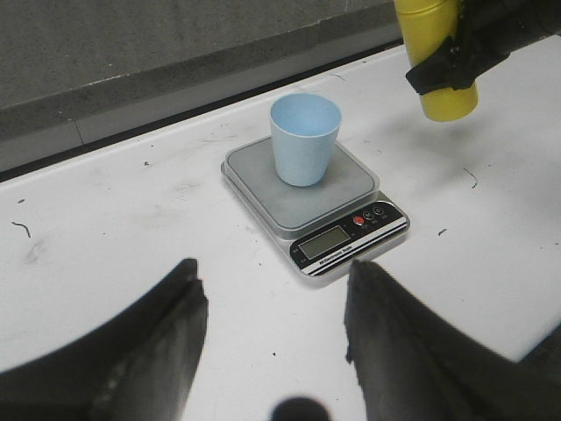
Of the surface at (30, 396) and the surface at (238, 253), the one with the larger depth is the surface at (238, 253).
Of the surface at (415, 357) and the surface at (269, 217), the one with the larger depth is the surface at (269, 217).
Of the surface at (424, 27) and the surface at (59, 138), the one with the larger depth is the surface at (59, 138).
